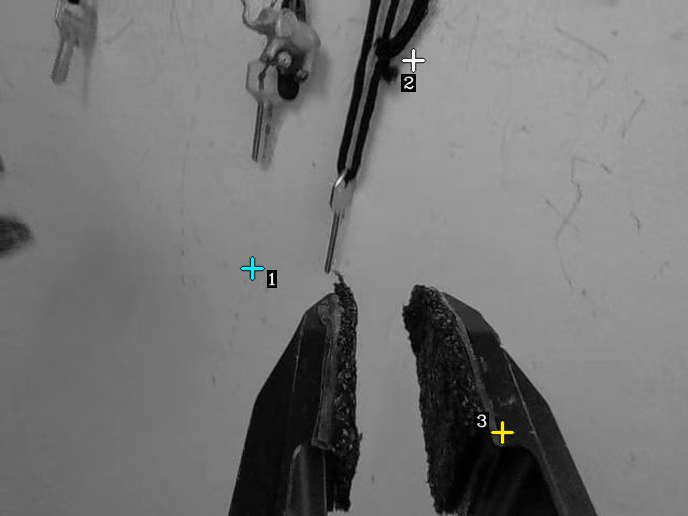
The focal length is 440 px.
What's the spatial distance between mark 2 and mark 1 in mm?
Around 121 millimeters

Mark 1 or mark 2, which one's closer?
Mark 2

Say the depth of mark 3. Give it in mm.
Around 68 millimeters

